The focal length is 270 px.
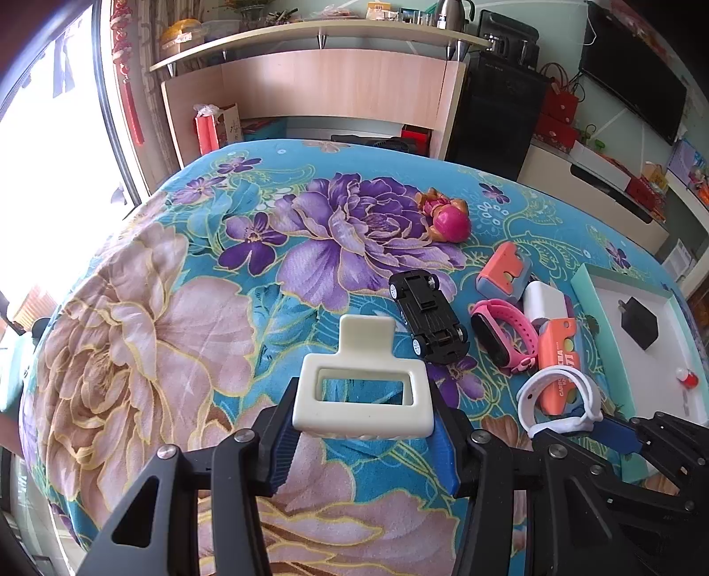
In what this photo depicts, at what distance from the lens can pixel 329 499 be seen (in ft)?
0.41

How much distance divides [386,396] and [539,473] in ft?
0.36

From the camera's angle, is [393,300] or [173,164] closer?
[393,300]

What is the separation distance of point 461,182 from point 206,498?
42.7 centimetres

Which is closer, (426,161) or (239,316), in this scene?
(239,316)

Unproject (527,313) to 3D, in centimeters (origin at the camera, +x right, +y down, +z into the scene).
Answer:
(14.2, 0.1, 20.0)

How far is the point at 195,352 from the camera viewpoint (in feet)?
0.55

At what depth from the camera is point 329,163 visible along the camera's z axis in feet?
1.10

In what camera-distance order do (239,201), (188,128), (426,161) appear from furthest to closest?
(188,128), (426,161), (239,201)

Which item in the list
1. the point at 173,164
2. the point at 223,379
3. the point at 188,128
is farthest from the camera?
the point at 173,164

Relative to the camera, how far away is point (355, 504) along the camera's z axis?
0.404ft

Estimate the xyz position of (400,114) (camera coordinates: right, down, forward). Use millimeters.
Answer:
(204, -994, 1094)

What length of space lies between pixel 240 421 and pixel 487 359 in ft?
0.57

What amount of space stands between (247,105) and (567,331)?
172.5 cm

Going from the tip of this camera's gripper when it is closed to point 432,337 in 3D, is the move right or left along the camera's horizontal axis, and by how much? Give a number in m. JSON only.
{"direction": "right", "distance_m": 0.045}

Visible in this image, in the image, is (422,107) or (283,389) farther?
(422,107)

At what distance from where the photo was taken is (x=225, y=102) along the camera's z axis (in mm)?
1063

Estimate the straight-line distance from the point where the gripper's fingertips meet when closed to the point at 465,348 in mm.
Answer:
74

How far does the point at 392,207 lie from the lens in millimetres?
284

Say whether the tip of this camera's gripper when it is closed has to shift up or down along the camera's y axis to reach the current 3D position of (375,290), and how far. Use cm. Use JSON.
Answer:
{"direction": "up", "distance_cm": 5.2}

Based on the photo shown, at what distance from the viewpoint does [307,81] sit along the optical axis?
99.5 cm

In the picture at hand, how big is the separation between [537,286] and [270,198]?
287mm

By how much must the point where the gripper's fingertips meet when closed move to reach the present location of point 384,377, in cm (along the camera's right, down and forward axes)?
(1.0, -0.8, -2.1)

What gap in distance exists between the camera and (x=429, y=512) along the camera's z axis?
0.393 ft

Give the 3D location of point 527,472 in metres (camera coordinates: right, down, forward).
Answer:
(0.052, 0.049, 0.062)

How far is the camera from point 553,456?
6.0 cm

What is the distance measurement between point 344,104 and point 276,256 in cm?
133.1
